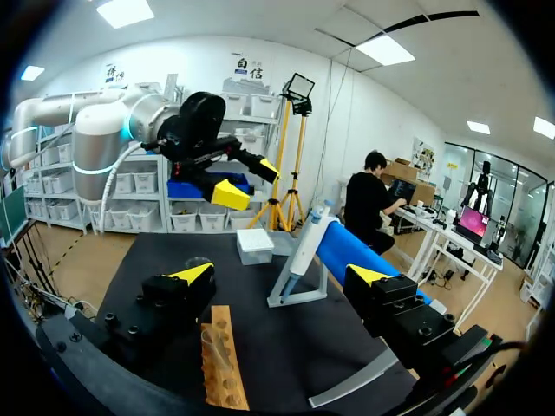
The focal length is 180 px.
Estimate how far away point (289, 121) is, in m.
2.252
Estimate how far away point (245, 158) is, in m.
0.279
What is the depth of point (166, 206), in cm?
165.9
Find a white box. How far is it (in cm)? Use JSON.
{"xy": [255, 246], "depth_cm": 56.6}
